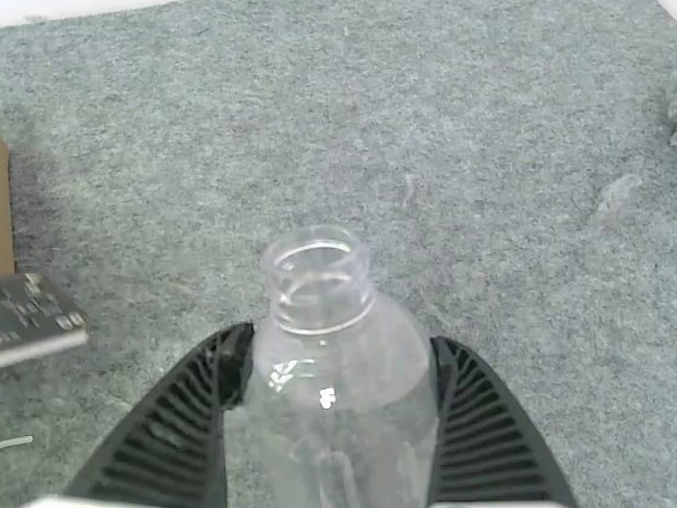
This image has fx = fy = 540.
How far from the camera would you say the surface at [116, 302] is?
31.5 cm
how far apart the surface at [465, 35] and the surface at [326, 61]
13.1 cm
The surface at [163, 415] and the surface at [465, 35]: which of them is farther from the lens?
The surface at [465, 35]
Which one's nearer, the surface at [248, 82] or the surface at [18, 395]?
The surface at [18, 395]
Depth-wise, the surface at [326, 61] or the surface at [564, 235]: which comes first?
The surface at [564, 235]
